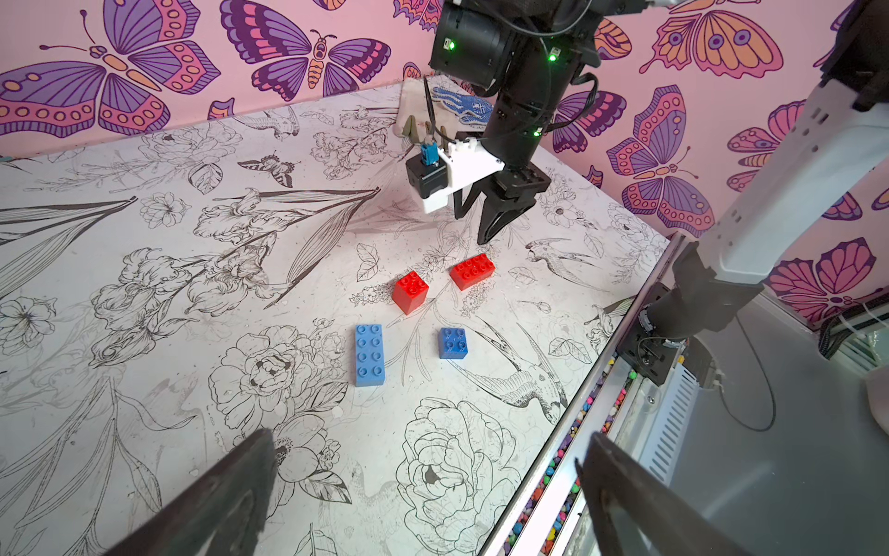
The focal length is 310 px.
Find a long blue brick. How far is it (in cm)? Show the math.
Location: (369, 355)
Endpoints: (369, 325), (371, 386)
Size in the image = √((371 − 369)² + (386 − 325)²) = 61 px
Physical size ≈ 6.6 cm
Depth = focal length × physical size ÷ size in the image = 310 × 6.6 ÷ 61 = 33.5 cm
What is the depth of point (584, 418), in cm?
39.2
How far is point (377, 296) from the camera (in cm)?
42.5
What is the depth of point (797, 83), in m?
0.49
